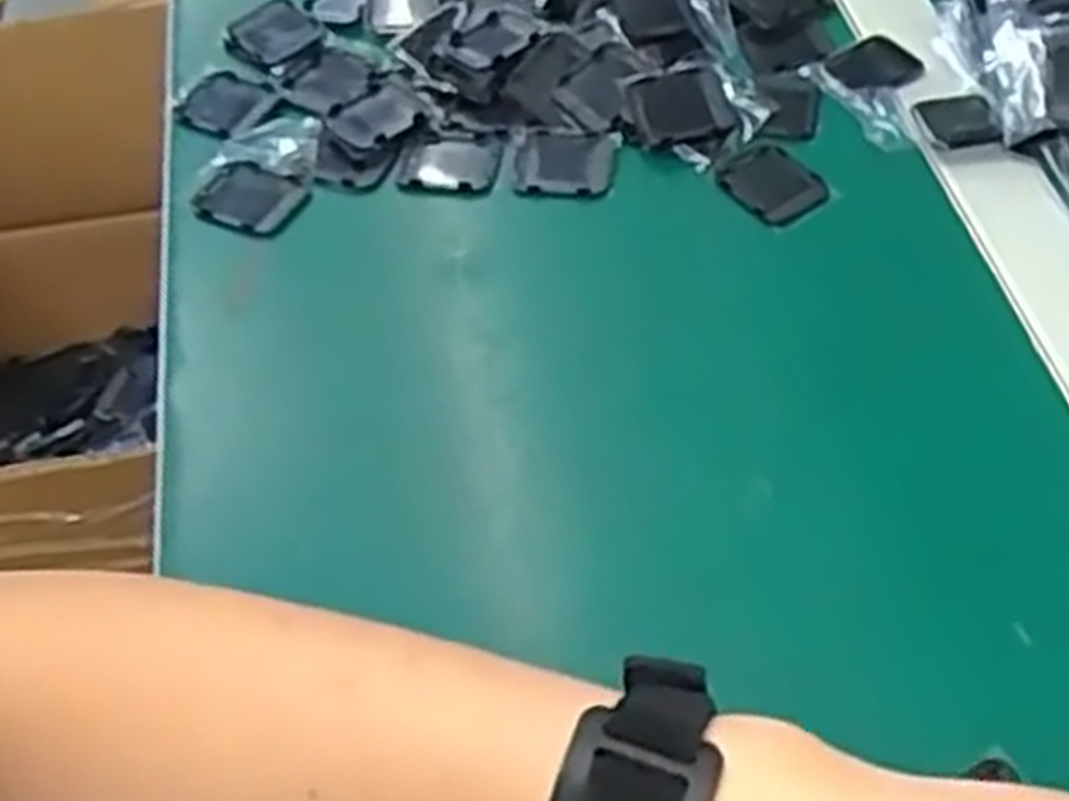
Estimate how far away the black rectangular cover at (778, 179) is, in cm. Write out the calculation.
Endpoints: (729, 156), (809, 214)
Physical size ≈ 3.9 cm
Size in pixels = √((809 - 729)² + (214 - 156)²) = 99 px
Focal length ≈ 1310 px
Distance = focal length × physical size / size in pixels = 1310 × 3.9 / 99 = 51.6 cm
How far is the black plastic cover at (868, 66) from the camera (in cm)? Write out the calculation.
Endpoints: (824, 69), (923, 63)
Physical size ≈ 4.3 cm
Size in pixels = √((923 - 824)² + (69 - 63)²) = 99 px
Distance = focal length × physical size / size in pixels = 1310 × 4.3 / 99 = 56.9 cm
